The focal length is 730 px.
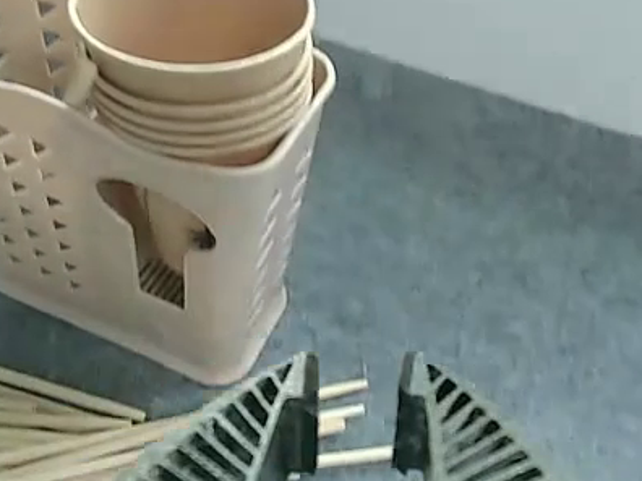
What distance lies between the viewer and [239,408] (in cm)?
11.1

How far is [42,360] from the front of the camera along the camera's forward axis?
35.0 centimetres

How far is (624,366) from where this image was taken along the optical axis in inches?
15.42

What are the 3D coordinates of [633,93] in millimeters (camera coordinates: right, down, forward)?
(217, -102, 496)

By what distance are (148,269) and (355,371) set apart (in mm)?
123

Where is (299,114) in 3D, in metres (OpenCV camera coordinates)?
(-0.007, -0.043, 0.246)

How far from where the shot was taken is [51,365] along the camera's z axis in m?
0.349

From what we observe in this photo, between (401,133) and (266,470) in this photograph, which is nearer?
(266,470)

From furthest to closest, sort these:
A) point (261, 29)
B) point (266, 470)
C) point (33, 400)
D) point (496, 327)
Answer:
1. point (496, 327)
2. point (33, 400)
3. point (261, 29)
4. point (266, 470)

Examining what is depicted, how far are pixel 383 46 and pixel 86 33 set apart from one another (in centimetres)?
33.9

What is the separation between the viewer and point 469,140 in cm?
48.6

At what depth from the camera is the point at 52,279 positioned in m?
0.342

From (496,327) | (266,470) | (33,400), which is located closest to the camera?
(266,470)

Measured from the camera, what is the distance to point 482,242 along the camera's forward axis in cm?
43.2

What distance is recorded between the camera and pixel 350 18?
20.47 inches

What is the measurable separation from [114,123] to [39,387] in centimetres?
15.8

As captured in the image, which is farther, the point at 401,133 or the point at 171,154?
the point at 401,133

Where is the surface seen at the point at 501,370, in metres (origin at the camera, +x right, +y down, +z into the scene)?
(0.095, 0.068, 0.380)

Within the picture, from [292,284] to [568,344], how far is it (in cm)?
15.5

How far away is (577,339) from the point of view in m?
0.398

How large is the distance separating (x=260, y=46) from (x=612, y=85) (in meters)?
0.323

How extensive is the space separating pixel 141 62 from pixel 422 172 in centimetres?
27.6

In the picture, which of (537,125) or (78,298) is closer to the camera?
(78,298)
